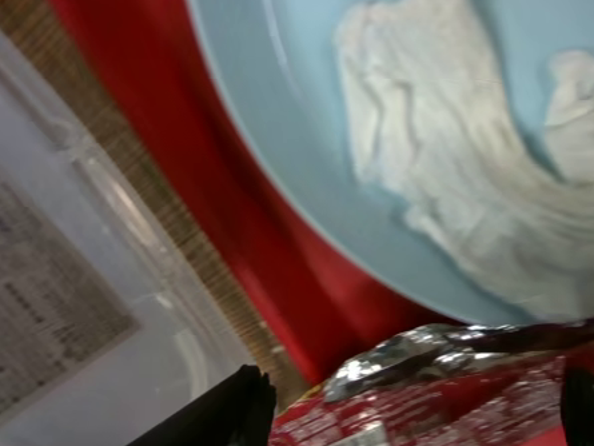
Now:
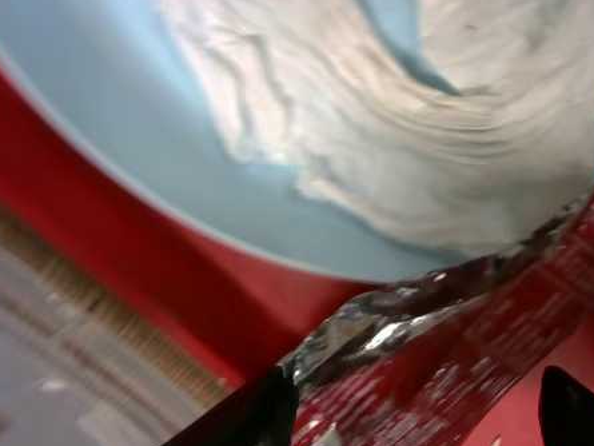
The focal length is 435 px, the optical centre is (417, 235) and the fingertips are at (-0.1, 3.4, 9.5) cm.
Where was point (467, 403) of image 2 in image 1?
[503, 435]
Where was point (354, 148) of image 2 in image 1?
[461, 198]
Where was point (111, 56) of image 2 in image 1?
[282, 67]
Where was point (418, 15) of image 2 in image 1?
[549, 107]
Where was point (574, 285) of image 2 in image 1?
out of view
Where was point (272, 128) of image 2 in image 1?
[397, 161]
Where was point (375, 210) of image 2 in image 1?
[464, 254]
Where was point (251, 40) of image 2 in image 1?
[404, 87]
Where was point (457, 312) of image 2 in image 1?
[518, 360]
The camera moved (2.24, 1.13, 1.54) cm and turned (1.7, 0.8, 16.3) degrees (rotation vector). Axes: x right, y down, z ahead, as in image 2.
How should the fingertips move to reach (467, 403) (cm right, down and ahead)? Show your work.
Same point in image 1: (503, 435)
Lens distortion: small
Without the rotation = (503, 435) rotated by (-1.7, -0.8, -16.3) degrees = (553, 418)
Shift in x = 553 − 467 = 86 px
Pixels from centre = 553 − 417 = 136 px
Depth = (focal length × move right − pixels from centre × move ahead) / shift = (435 × 2.24 − 136 × 1.54) / 86 = (974.4 − 209.44) / 86 = 764.96 / 86 = 8.9 cm
Right of the camera = (x − centre x) × depth / focal length = (467 − 417) × 8.9 / 435 = 1.0 cm
Down from the camera = (y − centre y) × depth / focal length = (403 − 235) × 8.9 / 435 = 3.4 cm
Offset = (right, down, depth) − fingertips = (1.0, 3.4, 8.9) − (-0.1, 3.4, 9.5) = (1.1, 0.0, -0.6) cm
Is that point where the fingertips would close? yes
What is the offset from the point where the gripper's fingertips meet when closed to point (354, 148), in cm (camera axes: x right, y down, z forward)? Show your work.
Same point in image 1: (461, 198)
Lens distortion: small
Without the rotation = (461, 198) rotated by (-1.7, -0.8, -16.3) degrees = (445, 201)
Shift in x = 445 − 354 = 91 px
Pixels from centre = 445 − 417 = 28 px
Depth = (focal length × move right − pixels from centre × move ahead) / shift = (435 × 2.24 − 28 × 1.54) / 91 = (974.4 − 43.12) / 91 = 931.28 / 91 = 10.2 cm
Right of the camera = (x − centre x) × depth / focal length = (354 − 417) × 10.2 / 435 = -1.5 cm
Down from the camera = (y − centre y) × depth / focal length = (148 − 235) × 10.2 / 435 = -2.0 cm
Offset = (right, down, depth) − fingertips = (-1.5, -2.0, 10.2) − (-0.1, 3.4, 9.5) = (-1.4, -5.4, 0.7) cm
Is that point where the fingertips would close? no
